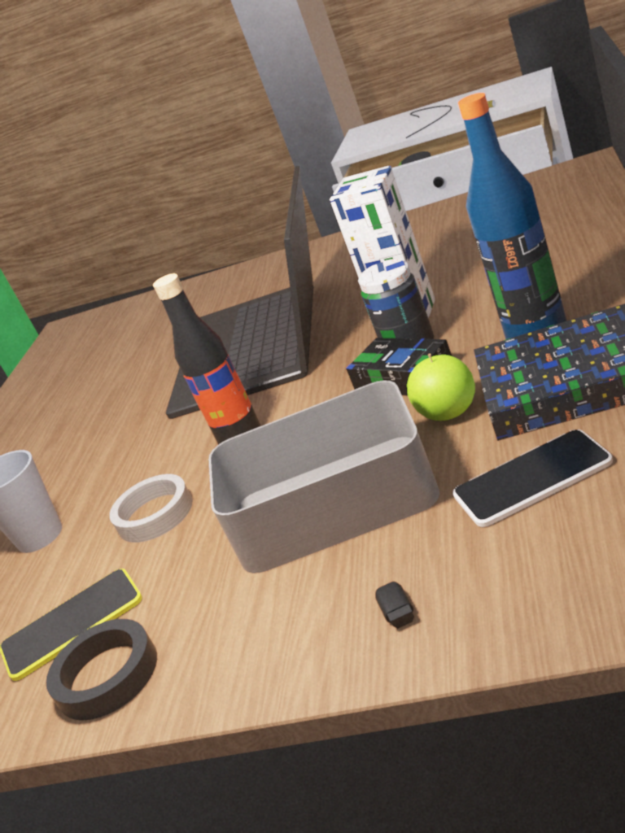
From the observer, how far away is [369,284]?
1200 millimetres

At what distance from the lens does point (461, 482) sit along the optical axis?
984mm

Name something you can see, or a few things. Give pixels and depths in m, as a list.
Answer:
- box (393, 360): 1.175 m

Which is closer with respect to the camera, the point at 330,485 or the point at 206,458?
the point at 330,485

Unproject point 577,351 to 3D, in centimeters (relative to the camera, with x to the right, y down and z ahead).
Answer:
(28.8, -7.0, 104.6)

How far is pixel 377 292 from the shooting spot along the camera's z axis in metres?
1.201

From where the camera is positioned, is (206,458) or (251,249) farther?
(251,249)

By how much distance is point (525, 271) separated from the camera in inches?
43.03

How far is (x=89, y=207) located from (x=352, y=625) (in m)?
3.755

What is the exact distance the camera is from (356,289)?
1495 mm

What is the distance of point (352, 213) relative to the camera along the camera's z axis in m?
1.242

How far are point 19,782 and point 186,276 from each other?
3659 mm

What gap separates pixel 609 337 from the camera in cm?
104.5

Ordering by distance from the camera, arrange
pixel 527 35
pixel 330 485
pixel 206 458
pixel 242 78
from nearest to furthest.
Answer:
pixel 330 485
pixel 206 458
pixel 527 35
pixel 242 78

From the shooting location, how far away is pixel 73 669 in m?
0.943

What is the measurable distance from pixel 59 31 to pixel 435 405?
11.175 feet

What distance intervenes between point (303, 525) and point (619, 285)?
542mm

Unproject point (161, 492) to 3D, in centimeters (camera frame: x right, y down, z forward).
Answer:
(-18.4, 9.3, 117.6)
